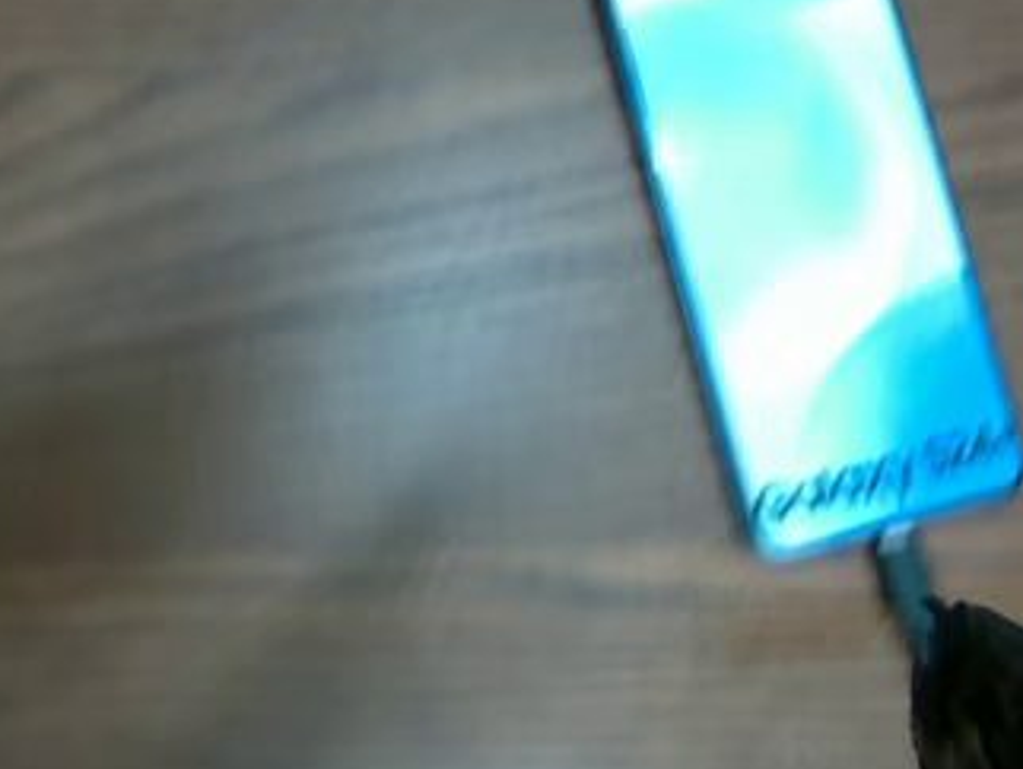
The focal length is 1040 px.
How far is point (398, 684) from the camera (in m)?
0.251
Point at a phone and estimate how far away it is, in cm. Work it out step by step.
Pixel: (818, 246)
Endpoints: (673, 265), (948, 188)
Size in pixels = √((948 − 673)² + (265 − 188)²) = 286 px
Real size ≈ 7.5 cm
Distance from the camera = focal length × real size ÷ size in pixels = 1040 × 7.5 ÷ 286 = 27.3 cm
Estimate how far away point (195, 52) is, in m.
0.260
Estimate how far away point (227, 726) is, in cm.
24.7
